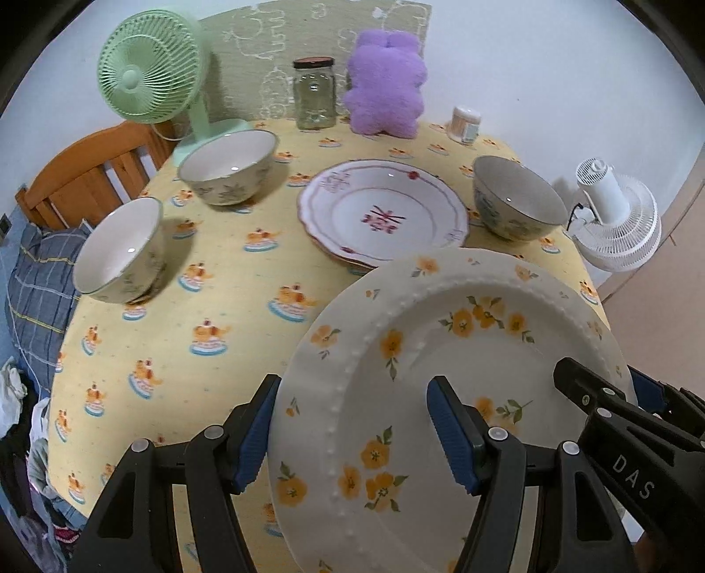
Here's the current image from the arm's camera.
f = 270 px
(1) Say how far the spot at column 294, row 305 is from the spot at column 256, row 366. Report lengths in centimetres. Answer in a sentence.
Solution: The distance from the spot at column 294, row 305 to the spot at column 256, row 366 is 6 cm.
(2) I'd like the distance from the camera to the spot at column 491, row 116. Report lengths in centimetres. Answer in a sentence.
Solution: From the viewpoint of this photo, the spot at column 491, row 116 is 43 cm away.
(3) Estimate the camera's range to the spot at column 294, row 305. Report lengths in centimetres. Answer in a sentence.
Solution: In this image, the depth of the spot at column 294, row 305 is roughly 24 cm.
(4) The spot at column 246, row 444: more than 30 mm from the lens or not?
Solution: yes
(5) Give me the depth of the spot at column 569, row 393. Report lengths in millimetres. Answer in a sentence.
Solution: Looking through the camera, the spot at column 569, row 393 is about 106 mm away.
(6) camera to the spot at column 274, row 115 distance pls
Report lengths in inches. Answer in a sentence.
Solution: The distance from the camera to the spot at column 274, row 115 is 18 in.
